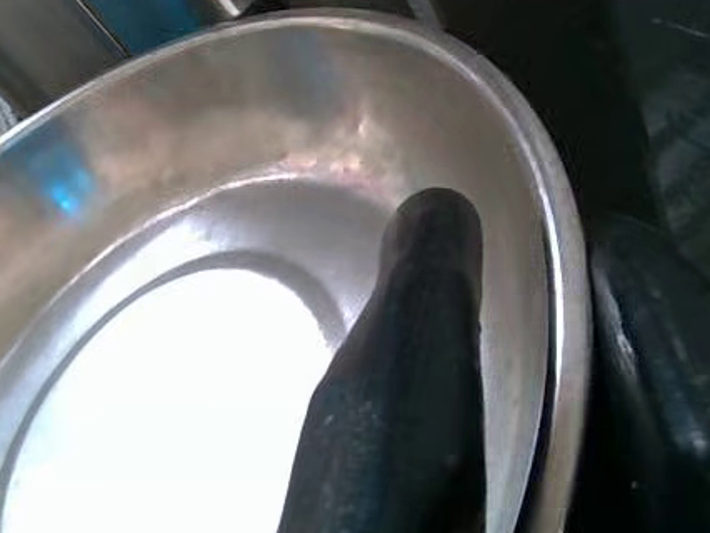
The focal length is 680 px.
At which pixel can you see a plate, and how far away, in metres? (x=155, y=365), 0.17 metres
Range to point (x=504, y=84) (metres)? Roughly 0.12 metres
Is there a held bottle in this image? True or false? False
